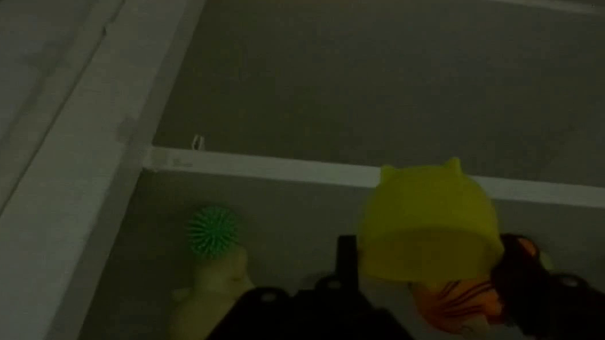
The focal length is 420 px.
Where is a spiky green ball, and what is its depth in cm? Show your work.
Location: (212, 224)
Opposite edges: (212, 206), (212, 258)
Size in the image = 258 - 206 = 52 px
Real size ≈ 3.7 cm
Depth = focal length * real size / size in the image = 420 * 3.7 / 52 = 29.9 cm
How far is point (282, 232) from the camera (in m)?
0.34
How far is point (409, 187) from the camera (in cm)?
15.7
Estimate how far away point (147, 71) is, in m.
0.28
